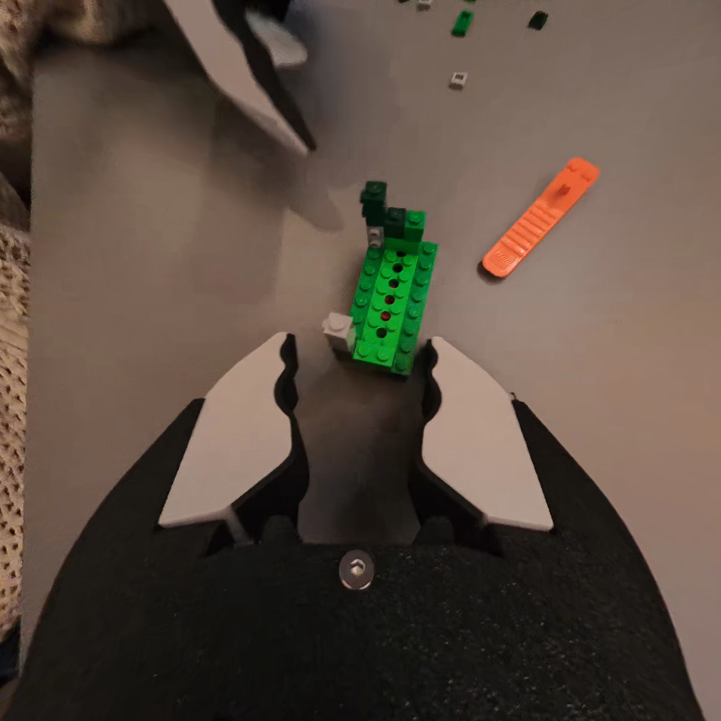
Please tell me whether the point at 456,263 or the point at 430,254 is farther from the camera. the point at 456,263
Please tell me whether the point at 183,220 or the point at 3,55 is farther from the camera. the point at 3,55
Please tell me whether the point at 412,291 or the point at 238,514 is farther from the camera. the point at 412,291
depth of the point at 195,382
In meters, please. 0.153 m
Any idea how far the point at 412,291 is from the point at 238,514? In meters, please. 0.105 m
